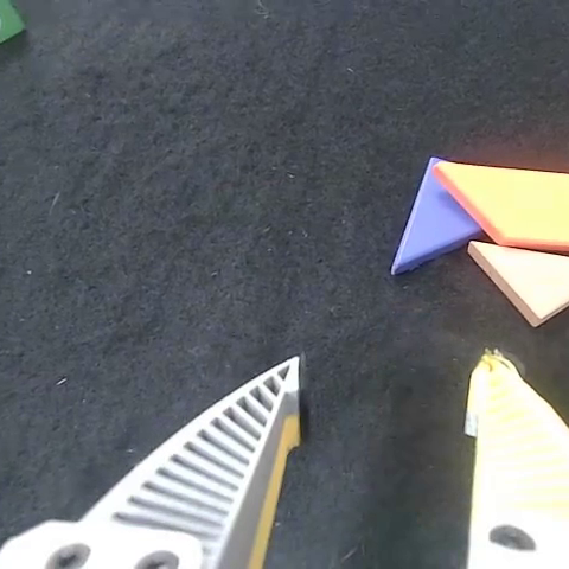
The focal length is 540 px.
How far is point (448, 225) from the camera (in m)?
0.184
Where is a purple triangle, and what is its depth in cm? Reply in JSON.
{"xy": [440, 225], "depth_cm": 18.4}
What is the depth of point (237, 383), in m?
0.174
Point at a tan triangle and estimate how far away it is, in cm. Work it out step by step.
Pixel: (542, 283)
Edge pixels: (534, 325), (545, 254)
Span in the image = √((545 − 534)² + (325 − 254)²) = 72 px
Actual span ≈ 2.4 cm
Distance = focal length × actual span / span in the image = 540 × 2.4 / 72 = 18.0 cm
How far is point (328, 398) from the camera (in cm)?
17.0
